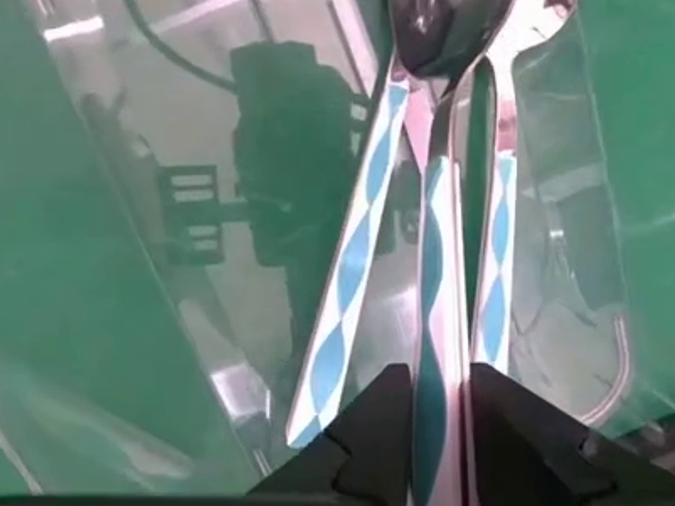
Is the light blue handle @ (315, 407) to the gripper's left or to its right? Left.
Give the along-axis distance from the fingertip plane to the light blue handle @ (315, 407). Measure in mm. 60 millimetres.
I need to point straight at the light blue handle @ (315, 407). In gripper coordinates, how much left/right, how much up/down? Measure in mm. 32 millimetres to the left, then 45 millimetres down.
